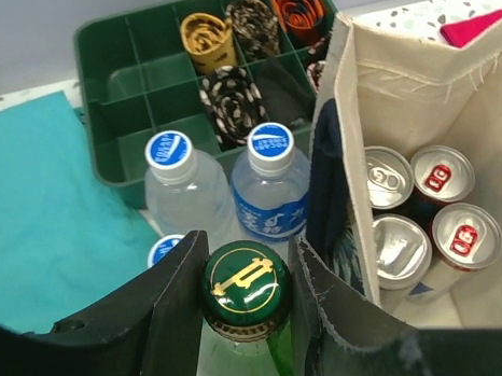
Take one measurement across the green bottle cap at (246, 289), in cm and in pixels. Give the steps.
Real span: about 2.7 cm
Opposite edges: (246, 241), (246, 339)
Span in pixels = 339 - 241 = 98 px
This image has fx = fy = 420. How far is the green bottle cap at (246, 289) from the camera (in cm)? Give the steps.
Distance from the camera = focal length * real span / span in pixels = 420 * 2.7 / 98 = 11.6 cm
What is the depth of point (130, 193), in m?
0.420
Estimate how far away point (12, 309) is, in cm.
40.2
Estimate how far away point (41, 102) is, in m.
0.500
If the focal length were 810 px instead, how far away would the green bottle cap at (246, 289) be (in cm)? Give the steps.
Distance from the camera = focal length * real span / span in pixels = 810 * 2.7 / 98 = 22.3 cm
